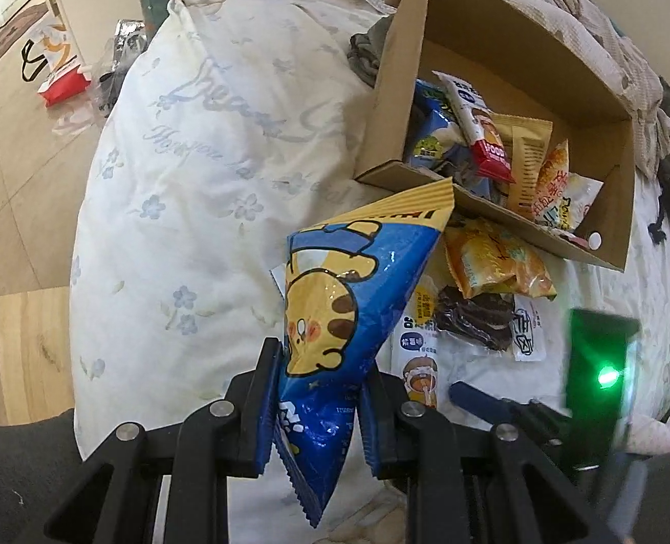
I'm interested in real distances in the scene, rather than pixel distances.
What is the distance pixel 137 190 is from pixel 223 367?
0.150 m

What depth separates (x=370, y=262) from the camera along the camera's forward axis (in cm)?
9.2

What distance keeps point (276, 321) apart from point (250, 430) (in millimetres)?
137

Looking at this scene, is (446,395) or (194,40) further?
(194,40)

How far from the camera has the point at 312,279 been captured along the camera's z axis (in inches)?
3.82

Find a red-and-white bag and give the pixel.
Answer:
[58, 64]

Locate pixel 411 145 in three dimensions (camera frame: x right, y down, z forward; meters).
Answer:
(0.058, -0.094, 0.218)

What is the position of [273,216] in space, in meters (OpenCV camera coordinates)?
(-0.044, -0.040, 0.222)

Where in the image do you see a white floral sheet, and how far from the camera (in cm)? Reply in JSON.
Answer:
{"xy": [191, 156], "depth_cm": 21.8}

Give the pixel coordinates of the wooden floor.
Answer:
[1,146]

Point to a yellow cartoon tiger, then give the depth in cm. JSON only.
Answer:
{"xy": [349, 295], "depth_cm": 8.8}

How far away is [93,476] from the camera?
0.043 meters

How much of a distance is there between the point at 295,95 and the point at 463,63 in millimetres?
181

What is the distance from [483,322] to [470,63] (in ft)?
0.867

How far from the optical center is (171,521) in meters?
0.039

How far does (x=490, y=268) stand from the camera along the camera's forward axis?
0.205m

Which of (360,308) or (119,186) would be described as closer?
(360,308)

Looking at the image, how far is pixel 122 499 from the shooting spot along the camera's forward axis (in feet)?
0.129

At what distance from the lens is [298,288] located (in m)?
0.099

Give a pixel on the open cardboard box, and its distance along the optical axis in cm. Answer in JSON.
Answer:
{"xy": [508, 34], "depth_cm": 19.4}

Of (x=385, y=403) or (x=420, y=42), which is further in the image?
(x=420, y=42)

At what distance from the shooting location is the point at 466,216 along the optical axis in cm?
24.6
